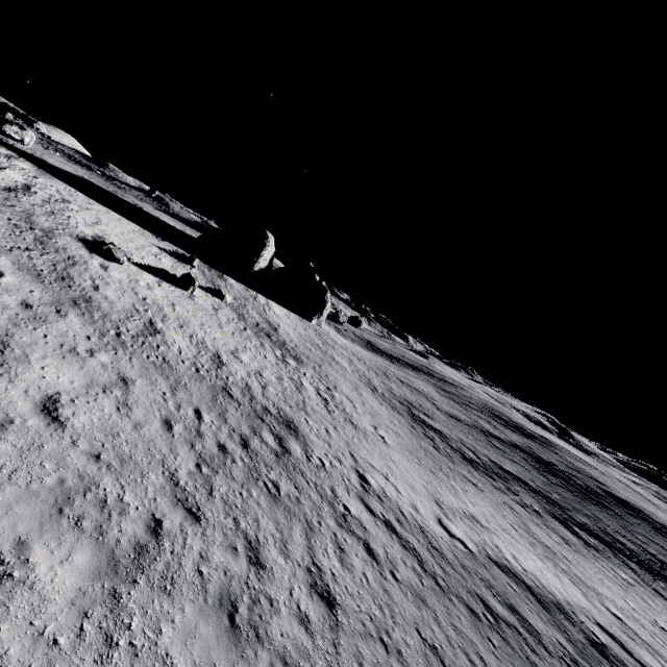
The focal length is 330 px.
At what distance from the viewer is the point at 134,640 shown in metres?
5.65

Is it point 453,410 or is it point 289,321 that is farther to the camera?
point 453,410

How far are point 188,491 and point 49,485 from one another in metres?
3.13

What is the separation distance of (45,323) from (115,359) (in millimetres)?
2380

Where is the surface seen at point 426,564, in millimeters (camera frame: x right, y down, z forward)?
(3553, 8793, 12703)

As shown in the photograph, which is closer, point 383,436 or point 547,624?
point 547,624

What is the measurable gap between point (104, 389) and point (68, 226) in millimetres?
14583

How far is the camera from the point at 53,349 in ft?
34.8

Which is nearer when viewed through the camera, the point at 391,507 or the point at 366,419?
the point at 391,507

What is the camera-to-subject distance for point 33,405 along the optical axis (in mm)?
8430

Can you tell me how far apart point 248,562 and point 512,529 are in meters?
19.0

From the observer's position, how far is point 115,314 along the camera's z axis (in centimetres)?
1508

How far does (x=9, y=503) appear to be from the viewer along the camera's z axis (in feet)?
20.6

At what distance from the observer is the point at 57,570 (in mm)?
5855

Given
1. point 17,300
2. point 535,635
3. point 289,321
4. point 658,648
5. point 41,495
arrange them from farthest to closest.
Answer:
1. point 289,321
2. point 658,648
3. point 535,635
4. point 17,300
5. point 41,495

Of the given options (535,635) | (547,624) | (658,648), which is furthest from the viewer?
(658,648)

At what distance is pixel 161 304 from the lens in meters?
19.5

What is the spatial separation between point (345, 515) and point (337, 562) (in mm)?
2494

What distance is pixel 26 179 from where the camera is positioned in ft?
69.8

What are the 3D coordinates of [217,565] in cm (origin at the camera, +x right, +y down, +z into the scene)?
(-270, 538, 774)

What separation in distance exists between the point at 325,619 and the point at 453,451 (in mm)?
24728

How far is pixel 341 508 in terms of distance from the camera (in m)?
12.9

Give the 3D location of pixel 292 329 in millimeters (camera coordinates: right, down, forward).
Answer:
(-4594, -407, 37219)
